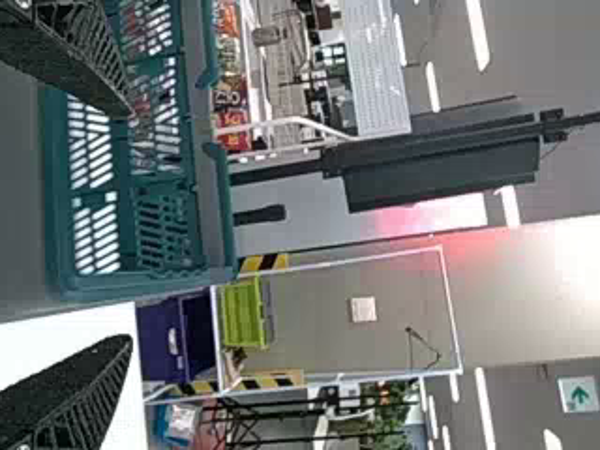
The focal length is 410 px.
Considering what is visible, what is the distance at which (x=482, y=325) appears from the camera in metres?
2.08

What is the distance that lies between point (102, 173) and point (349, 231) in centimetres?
179.8

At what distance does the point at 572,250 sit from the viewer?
80.29 inches

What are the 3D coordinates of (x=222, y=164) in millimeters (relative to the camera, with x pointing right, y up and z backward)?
(-100, 78, -524)

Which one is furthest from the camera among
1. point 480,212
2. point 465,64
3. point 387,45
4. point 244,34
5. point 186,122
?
point 465,64

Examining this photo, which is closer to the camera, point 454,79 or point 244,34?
point 244,34

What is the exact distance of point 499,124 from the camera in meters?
1.43

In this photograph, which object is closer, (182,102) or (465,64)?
(182,102)

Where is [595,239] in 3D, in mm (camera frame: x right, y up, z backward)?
(1482, -71, -2029)

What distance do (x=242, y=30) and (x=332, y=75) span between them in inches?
289.45

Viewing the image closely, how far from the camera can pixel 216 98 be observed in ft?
5.21

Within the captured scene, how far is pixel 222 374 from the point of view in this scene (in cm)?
190.8

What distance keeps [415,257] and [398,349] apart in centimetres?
48.9

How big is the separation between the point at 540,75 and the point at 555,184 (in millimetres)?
891

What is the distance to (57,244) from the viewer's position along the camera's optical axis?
22.2 cm

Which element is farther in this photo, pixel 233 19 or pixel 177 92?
pixel 233 19

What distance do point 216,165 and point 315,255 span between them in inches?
70.14

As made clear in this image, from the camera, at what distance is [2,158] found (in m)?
0.23

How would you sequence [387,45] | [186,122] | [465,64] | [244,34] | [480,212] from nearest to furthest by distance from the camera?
[186,122] → [244,34] → [387,45] → [480,212] → [465,64]

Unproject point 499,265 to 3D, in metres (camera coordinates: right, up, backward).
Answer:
(1.029, -0.208, -2.093)

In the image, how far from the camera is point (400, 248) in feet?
7.27

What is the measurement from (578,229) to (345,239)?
3.853 ft

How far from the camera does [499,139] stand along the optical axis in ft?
4.65
